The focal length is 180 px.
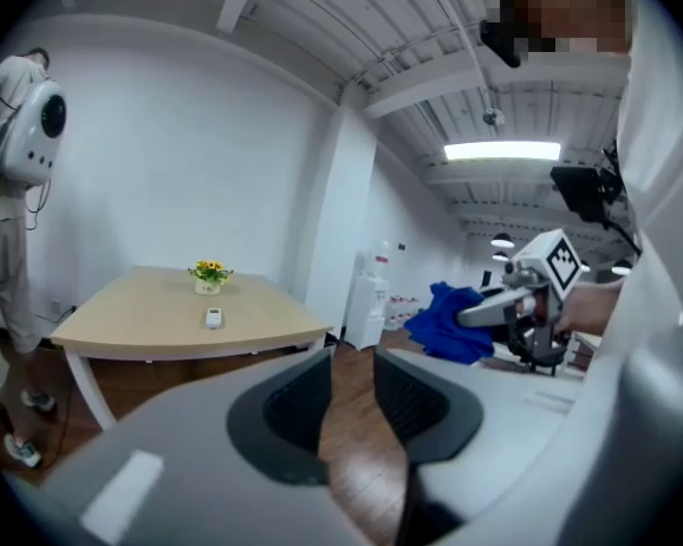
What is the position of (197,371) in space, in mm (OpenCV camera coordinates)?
(-1025, 728, 990)

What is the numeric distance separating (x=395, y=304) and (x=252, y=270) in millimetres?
2007

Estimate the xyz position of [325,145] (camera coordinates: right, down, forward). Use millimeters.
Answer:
(-150, -1208, 1454)

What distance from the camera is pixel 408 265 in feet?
9.910

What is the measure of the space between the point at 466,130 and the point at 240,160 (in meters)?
2.507

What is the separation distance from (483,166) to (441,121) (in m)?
1.034

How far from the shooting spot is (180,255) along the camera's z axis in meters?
1.003

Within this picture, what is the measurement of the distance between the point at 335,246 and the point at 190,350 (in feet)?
4.380

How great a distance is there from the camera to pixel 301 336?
2.131ft

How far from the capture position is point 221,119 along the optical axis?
2.945 feet

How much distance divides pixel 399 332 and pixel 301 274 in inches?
73.53

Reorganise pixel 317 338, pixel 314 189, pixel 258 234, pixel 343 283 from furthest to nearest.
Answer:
pixel 343 283 → pixel 314 189 → pixel 258 234 → pixel 317 338

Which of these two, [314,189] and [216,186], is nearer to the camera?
[216,186]

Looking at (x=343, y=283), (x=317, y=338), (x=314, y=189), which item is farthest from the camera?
(x=343, y=283)

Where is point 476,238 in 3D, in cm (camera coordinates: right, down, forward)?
(432.8, -106.4, 483.2)

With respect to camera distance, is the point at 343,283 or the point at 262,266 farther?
the point at 343,283

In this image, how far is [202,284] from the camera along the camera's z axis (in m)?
0.728

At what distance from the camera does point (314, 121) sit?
4.445ft

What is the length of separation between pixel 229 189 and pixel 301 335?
119.0 cm

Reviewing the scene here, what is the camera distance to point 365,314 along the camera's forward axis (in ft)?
6.183

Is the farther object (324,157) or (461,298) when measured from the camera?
(324,157)

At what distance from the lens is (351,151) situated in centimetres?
145.3

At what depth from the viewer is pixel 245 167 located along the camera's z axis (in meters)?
1.135
